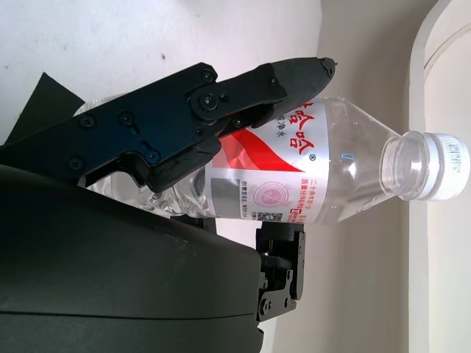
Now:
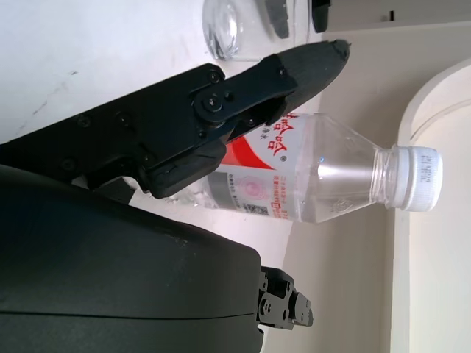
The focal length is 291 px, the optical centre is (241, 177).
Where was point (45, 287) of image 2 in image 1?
on the gripper
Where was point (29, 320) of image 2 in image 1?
on the gripper
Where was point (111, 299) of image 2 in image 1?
on the gripper
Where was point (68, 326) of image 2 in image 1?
on the gripper
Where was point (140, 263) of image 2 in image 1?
on the gripper
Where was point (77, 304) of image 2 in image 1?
on the gripper
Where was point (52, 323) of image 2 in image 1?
on the gripper
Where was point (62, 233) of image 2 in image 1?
on the gripper
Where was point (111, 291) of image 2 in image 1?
on the gripper
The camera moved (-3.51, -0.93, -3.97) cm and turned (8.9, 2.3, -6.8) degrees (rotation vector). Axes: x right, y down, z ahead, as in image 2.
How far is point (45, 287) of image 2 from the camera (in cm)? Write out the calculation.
Same point in image 1: it moves with the camera, so can't triangulate
Depth ≈ 4.8 cm
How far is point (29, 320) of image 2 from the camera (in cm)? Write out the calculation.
Same point in image 1: it moves with the camera, so can't triangulate
Depth ≈ 4.6 cm
